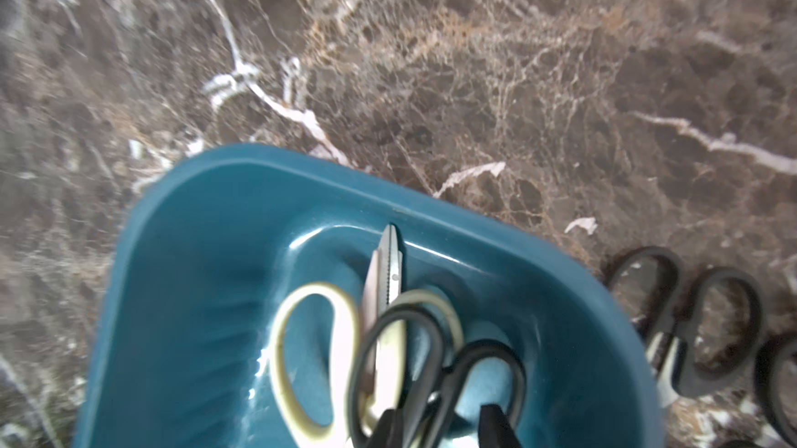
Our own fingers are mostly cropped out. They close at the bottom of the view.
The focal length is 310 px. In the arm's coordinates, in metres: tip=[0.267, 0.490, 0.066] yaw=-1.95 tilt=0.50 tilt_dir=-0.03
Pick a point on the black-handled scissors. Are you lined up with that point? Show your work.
Black-handled scissors: at (438, 375)
Spot straight below the gripper: (447, 391)
Error right in the image ≈ -0.004 m
Error up in the image ≈ 0.006 m
Image right, in the arm's axes = (cos(yaw), sin(yaw)) = (cos(-1.95), sin(-1.95)) = (-0.370, -0.929)
Image up, in the arm's axes = (-sin(yaw), cos(yaw)) = (0.929, -0.370)
Move = error right * image right + error up * image up = -0.004 * (-0.370, -0.929) + 0.006 * (0.929, -0.370) = (0.007, 0.001) m
Target = tip + move = (0.267, 0.490) + (0.007, 0.001) = (0.274, 0.491) m
Length of the move = sqrt(0.007^2 + 0.001^2) = 0.007 m
Lined up (within 0.02 m)? 0.007 < 0.02, so yes
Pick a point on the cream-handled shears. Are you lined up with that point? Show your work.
Cream-handled shears: at (344, 347)
Spot straight below the gripper: (447, 391)
Error right in the image ≈ -0.046 m
Error up in the image ≈ 0.012 m
Image right, in the arm's axes = (cos(yaw), sin(yaw)) = (cos(-1.95), sin(-1.95)) = (-0.370, -0.929)
Image up, in the arm's axes = (-sin(yaw), cos(yaw)) = (0.929, -0.370)
Move = error right * image right + error up * image up = -0.046 * (-0.370, -0.929) + 0.012 * (0.929, -0.370) = (0.028, 0.038) m
Target = tip + move = (0.267, 0.490) + (0.028, 0.038) = (0.295, 0.528) m
Length of the move = sqrt(0.028^2 + 0.038^2) = 0.047 m
Lined up (within 0.02 m)? 0.047 >= 0.02, so no
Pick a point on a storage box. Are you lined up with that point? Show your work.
Storage box: at (189, 309)
Spot straight below the gripper: (447, 391)
Error right in the image ≈ -0.099 m
Error up in the image ≈ 0.028 m
Image right, in the arm's axes = (cos(yaw), sin(yaw)) = (cos(-1.95), sin(-1.95)) = (-0.370, -0.929)
Image up, in the arm's axes = (-sin(yaw), cos(yaw)) = (0.929, -0.370)
Move = error right * image right + error up * image up = -0.099 * (-0.370, -0.929) + 0.028 * (0.929, -0.370) = (0.063, 0.082) m
Target = tip + move = (0.267, 0.490) + (0.063, 0.082) = (0.330, 0.572) m
Length of the move = sqrt(0.063^2 + 0.082^2) = 0.103 m
Lined up (within 0.02 m)? 0.103 >= 0.02, so no
